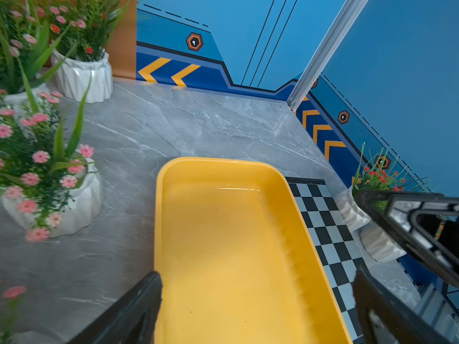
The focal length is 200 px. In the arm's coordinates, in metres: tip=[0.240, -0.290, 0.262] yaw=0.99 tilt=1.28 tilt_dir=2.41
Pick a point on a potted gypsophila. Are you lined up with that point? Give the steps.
Potted gypsophila: pixel (42, 173)
Going straight down, the gripper lands at: (170, 339)
Error right in the image ~ -0.161 m
Error up in the image ~ 0.090 m
Image right, in the arm's axes = (cos(yaw), sin(yaw)) = (cos(0.99), sin(0.99)) = (0.549, 0.836)
Image up, in the arm's axes = (-sin(yaw), cos(yaw)) = (-0.836, 0.549)
Move = error right * image right + error up * image up = -0.161 * (0.549, 0.836) + 0.090 * (-0.836, 0.549) = (-0.164, -0.085) m
Goal = tip + move = (0.240, -0.290) + (-0.164, -0.085) = (0.076, -0.375) m
Length of the move = sqrt((-0.164)**2 + (-0.085)**2) = 0.185 m
Lined up (within 0.02 m)? 0.185 >= 0.02, so no
